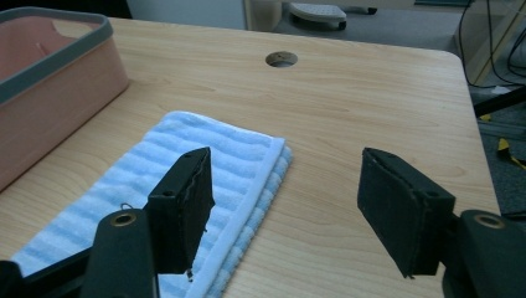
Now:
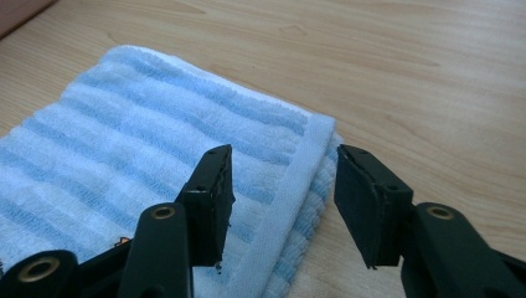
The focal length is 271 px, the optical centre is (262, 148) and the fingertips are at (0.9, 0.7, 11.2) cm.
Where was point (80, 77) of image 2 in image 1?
[153, 128]
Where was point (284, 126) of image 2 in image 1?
[260, 143]
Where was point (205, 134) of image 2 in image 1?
[220, 151]
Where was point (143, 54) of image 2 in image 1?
[186, 114]
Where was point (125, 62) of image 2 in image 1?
[177, 119]
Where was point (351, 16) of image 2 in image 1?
[300, 87]
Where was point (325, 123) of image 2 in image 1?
[280, 141]
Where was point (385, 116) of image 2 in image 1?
[316, 138]
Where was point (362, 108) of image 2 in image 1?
[304, 135]
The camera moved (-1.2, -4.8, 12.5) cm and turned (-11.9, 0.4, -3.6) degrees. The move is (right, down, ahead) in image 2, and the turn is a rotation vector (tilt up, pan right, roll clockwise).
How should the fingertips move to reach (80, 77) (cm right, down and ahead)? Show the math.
Match in image 1: (153, 128)
Lens distortion: small
With the camera's turn undone = (153, 128) rotated by (11.9, -0.4, 3.6) degrees = (150, 62)
Parallax in x = 150 − 80 = 70 px
Pixels from centre = 150 − 262 = -112 px
Depth = (focal length × move right − pixels from centre × move ahead) ÷ parallax = (271 × (-1.2) − (-112) × 12.5) ÷ 70 = (-325.2 − (-1400)) ÷ 70 = 1074.8 ÷ 70 = 15.4 cm
Right of the camera ≈ -10.5 cm
Down from the camera ≈ -4.1 cm
Offset = (right, down, depth) − fingertips = (-10.5, -4.1, 15.4) − (0.9, 0.7, 11.2) = (-11.4, -4.8, 4.2) cm
Is that point where the fingertips would close? no
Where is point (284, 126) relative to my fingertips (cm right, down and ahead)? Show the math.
Match in image 1: (260, 143)
Lens distortion: small
With the camera's turn undone = (260, 143) rotated by (11.9, -0.4, 3.6) degrees = (260, 86)
Parallax in y = 86 − 126 = -40 px
Pixels from centre = 86 − 148 = -62 px
Depth = (focal length × move down − pixels from centre × move ahead) ÷ parallax = (271 × (-4.8) − (-62) × 12.5) ÷ (-40) = (-1300.8 − (-775)) ÷ (-40) = -525.8 ÷ (-40) = 13.1 cm
Right of the camera = (x − centre x) × depth ÷ focal length = (284 − 262) × 13.1 ÷ 271 = 1.1 cm
Down from the camera = (y − centre y) × depth ÷ focal length = (126 − 148) × 13.1 ÷ 271 = -1.1 cm
Offset = (right, down, depth) − fingertips = (1.1, -1.1, 13.1) − (0.9, 0.7, 11.2) = (0.2, -1.8, 1.9) cm
Is that point where the fingertips would close? no
